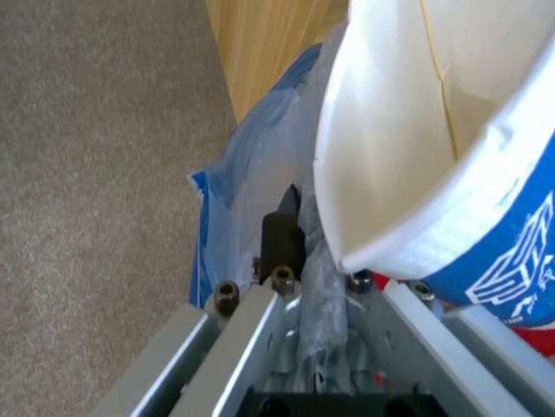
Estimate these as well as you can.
Next, the distance between the spot at [156, 35] and the spot at [39, 357].
(A) 8.3 centimeters
(B) 14.0 centimeters
(C) 23.6 centimeters
(D) 39.8 centimeters
(D) 39.8 centimeters
The spot at [100, 380] and the spot at [90, 325]: distance?
(A) 2.4 centimeters
(B) 24.4 centimeters
(C) 5.3 centimeters
(D) 11.3 centimeters
(C) 5.3 centimeters
Based on this photo, what's the distance between the spot at [56, 145] and the spot at [47, 80]?
(A) 3.7 centimeters
(B) 8.3 centimeters
(C) 5.5 centimeters
(D) 12.6 centimeters
(B) 8.3 centimeters
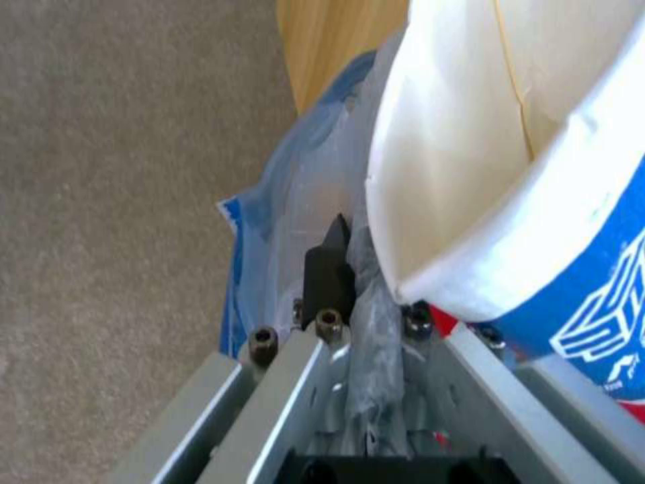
Next, the distance between the spot at [80, 133] and the spot at [193, 83].
(A) 5.1 centimeters
(B) 2.8 centimeters
(C) 16.3 centimeters
(D) 9.1 centimeters
(C) 16.3 centimeters
The spot at [287, 120] and the spot at [203, 167]: distance?
(A) 27.3 centimeters
(B) 4.4 centimeters
(C) 8.1 centimeters
(D) 14.9 centimeters
(D) 14.9 centimeters
Based on this photo, what's the distance between the spot at [39, 454] and the spot at [188, 182]?
(A) 28.2 centimeters
(B) 51.0 centimeters
(C) 167.2 centimeters
(D) 92.4 centimeters
(A) 28.2 centimeters
